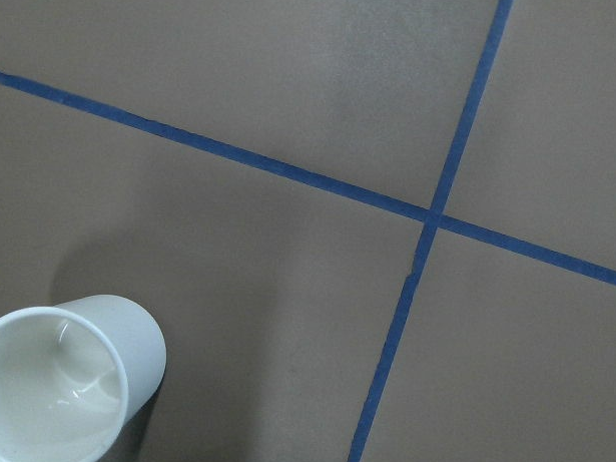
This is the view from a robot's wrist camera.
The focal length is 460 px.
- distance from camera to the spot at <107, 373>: 34 centimeters
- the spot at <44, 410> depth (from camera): 31 centimeters
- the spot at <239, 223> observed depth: 34 centimeters
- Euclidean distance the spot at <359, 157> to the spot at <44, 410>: 28 centimeters
